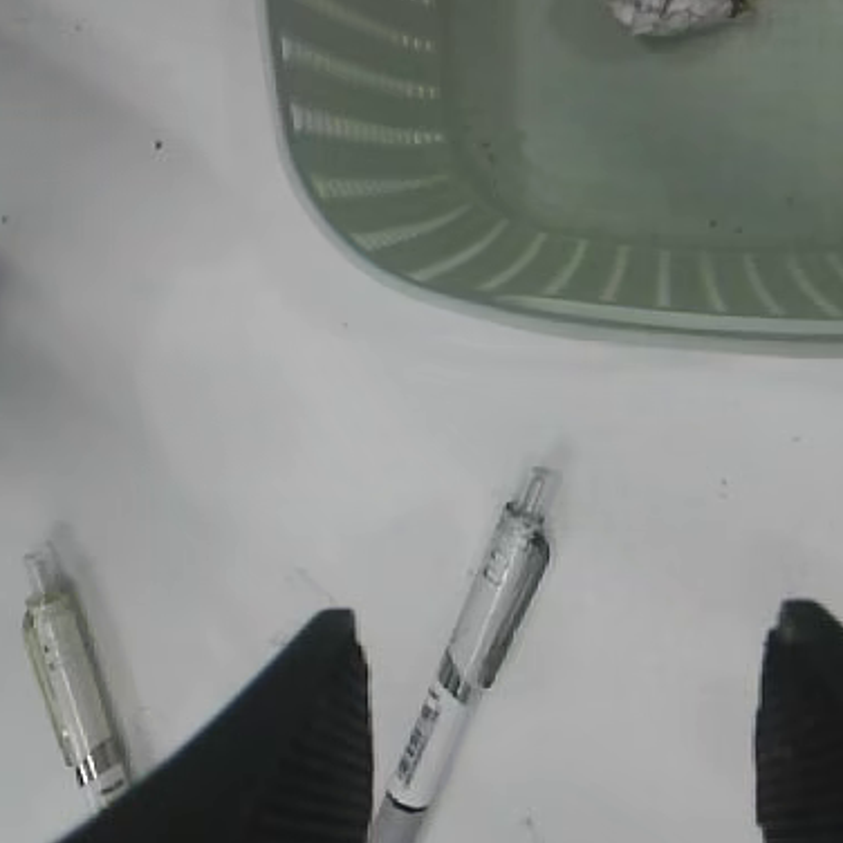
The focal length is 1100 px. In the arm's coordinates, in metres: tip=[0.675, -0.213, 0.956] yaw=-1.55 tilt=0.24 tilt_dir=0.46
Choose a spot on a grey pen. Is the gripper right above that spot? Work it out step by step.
Grey pen: pixel (505, 584)
Spot straight below the gripper: (611, 376)
Offset right in the image ≈ -0.026 m
Offset up in the image ≈ -0.051 m
Image right, in the arm's axes = (cos(yaw), sin(yaw)) = (cos(-1.55), sin(-1.55)) = (0.021, -1.000)
Image up, in the arm's axes = (-sin(yaw), cos(yaw)) = (1.000, 0.021)
Move = offset right × image right + offset up × image up = -0.026 × (0.021, -1.000) + (-0.051) × (1.000, 0.021) = (-0.052, 0.025) m
New position = tip + move = (0.675, -0.213) + (-0.052, 0.025) = (0.623, -0.188) m
Distance to move = √((-0.052)² + 0.025²) = 0.058 m
Lined up (within 0.02 m)? 0.058 ≥ 0.02, so no
